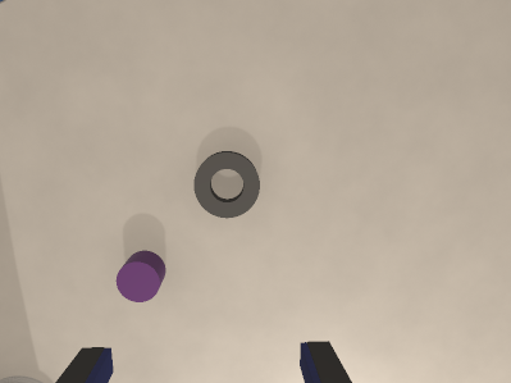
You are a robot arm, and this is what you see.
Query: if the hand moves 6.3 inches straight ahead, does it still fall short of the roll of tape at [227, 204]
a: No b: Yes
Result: b: Yes
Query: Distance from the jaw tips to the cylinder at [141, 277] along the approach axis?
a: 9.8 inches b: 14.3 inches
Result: a: 9.8 inches
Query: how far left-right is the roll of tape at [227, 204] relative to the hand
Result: right by 0.2 inches
